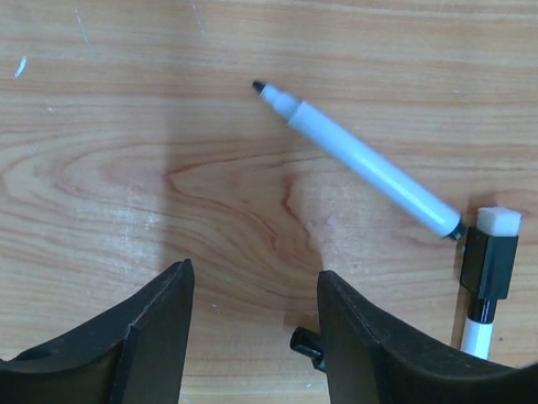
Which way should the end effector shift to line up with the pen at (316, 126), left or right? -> Right.
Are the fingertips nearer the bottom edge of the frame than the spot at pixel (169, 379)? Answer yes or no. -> No.
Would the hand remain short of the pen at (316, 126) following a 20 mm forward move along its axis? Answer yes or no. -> Yes.
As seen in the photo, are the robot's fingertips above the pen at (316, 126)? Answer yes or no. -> No.
